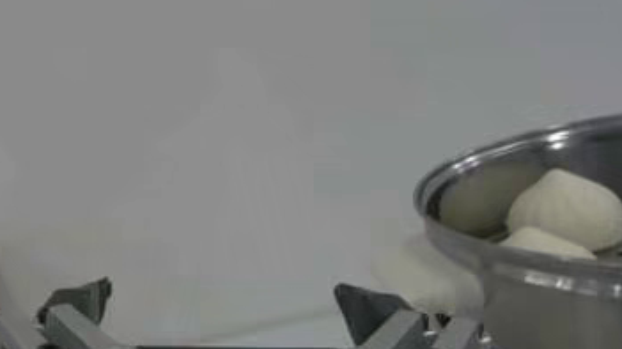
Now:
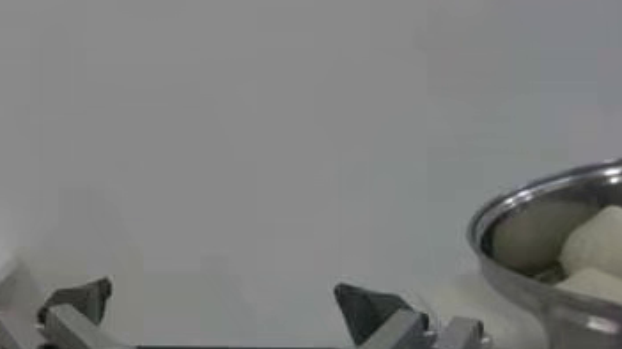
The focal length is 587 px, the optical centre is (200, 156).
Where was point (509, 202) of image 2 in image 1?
[456, 168]
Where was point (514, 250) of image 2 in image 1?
[461, 214]
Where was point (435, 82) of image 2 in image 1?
[391, 53]
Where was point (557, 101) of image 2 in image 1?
[510, 73]
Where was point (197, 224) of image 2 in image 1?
[156, 197]
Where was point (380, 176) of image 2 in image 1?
[338, 147]
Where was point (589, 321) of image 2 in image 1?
[526, 275]
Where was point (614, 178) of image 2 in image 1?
[557, 143]
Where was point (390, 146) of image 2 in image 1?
[348, 117]
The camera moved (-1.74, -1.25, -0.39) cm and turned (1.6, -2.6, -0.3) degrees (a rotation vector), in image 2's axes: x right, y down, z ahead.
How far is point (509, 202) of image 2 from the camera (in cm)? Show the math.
In image 1: (456, 168)
Lens distortion: small
With the camera's turn undone = (456, 168) rotated by (-1.6, 2.6, 0.3) degrees = (489, 186)
Disparity in x = 489 - 509 = -20 px
Pixels from centre = 489 - 200 = 289 px
Depth = (focal length * move right - pixels from centre * move ahead) / disparity = (587 * (-1.74) - 289 * (-0.39)) / (-20) = (-1021.38 - (-112.71)) / (-20) = -908.67 / (-20) = 45.4 cm
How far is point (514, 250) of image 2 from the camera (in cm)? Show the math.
In image 1: (461, 214)
Lens distortion: small
With the camera's turn undone = (461, 214) rotated by (-1.6, 2.6, 0.3) degrees = (494, 234)
Disparity in x = 494 - 514 = -20 px
Pixels from centre = 494 - 200 = 294 px
Depth = (focal length * move right - pixels from centre * move ahead) / disparity = (587 * (-1.74) - 294 * (-0.39)) / (-20) = (-1021.38 - (-114.66)) / (-20) = -906.72 / (-20) = 45.3 cm
